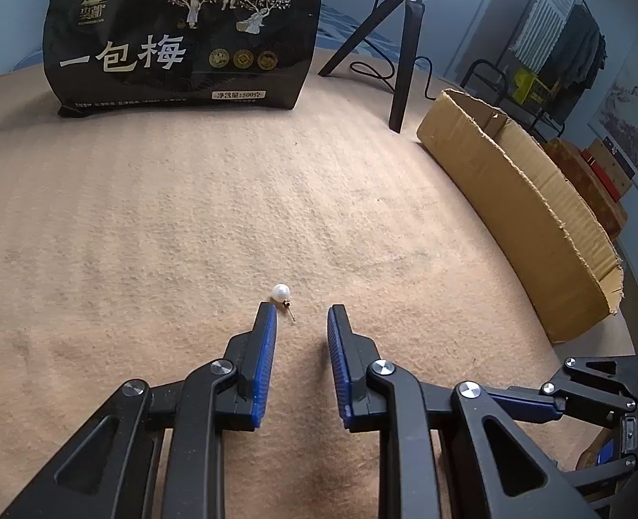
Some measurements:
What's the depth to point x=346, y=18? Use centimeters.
About 81.6 centimetres.

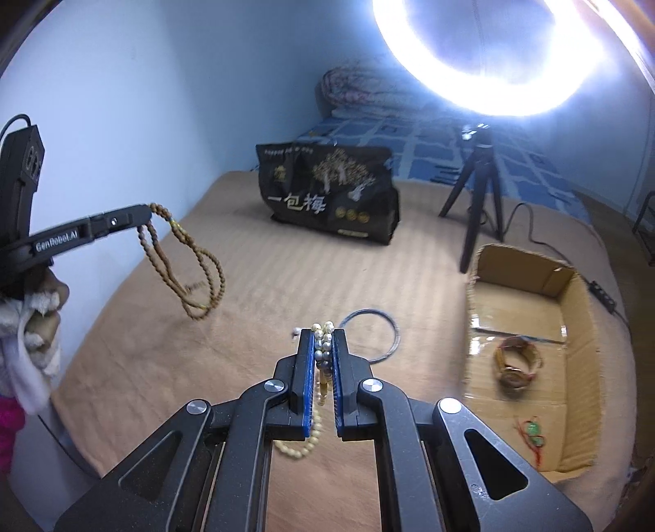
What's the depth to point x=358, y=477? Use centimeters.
About 17.3 centimetres.

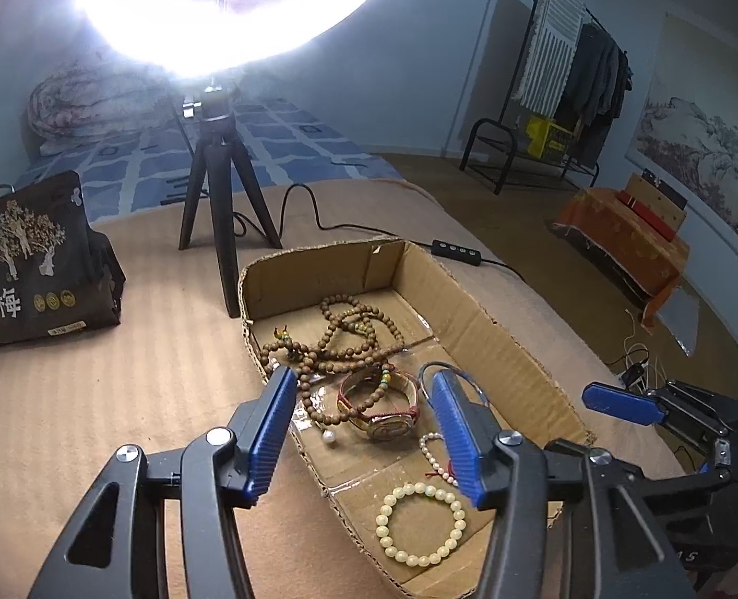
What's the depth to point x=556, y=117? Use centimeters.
About 170.7 centimetres.

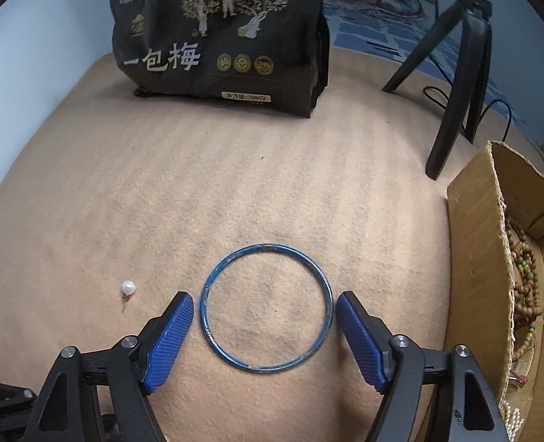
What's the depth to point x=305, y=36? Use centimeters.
About 12.5 centimetres.

